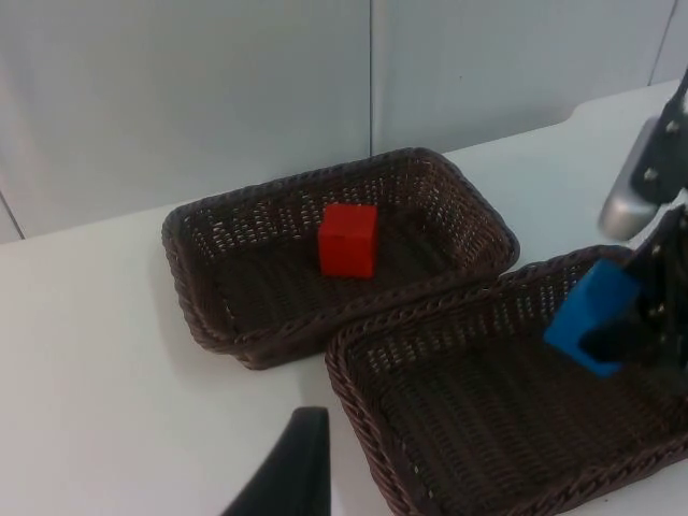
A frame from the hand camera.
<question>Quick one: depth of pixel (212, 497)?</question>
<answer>About 0.487 m from the camera.</answer>
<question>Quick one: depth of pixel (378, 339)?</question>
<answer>About 0.526 m from the camera.</answer>
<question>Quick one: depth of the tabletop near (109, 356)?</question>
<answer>About 0.579 m from the camera.</answer>
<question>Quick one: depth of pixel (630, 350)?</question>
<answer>About 0.408 m from the camera.</answer>
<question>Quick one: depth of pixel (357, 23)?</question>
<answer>About 0.658 m from the camera.</answer>
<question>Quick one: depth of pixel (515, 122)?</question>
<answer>About 0.833 m from the camera.</answer>
